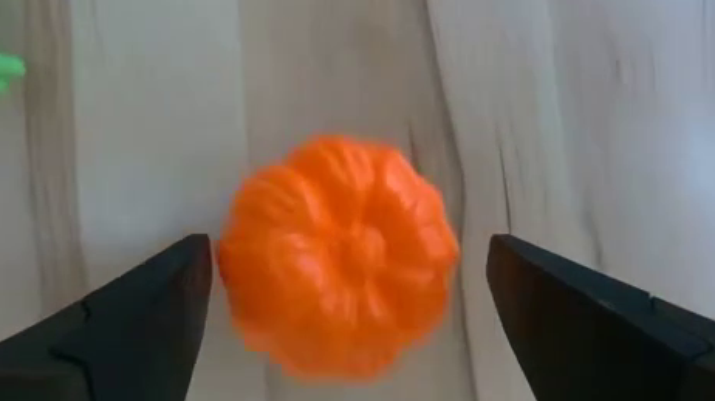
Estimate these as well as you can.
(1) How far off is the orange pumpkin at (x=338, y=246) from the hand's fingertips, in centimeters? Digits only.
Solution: 0.6
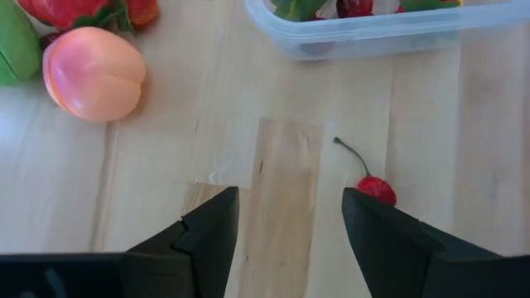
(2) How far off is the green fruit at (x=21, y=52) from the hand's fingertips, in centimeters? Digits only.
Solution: 18.2
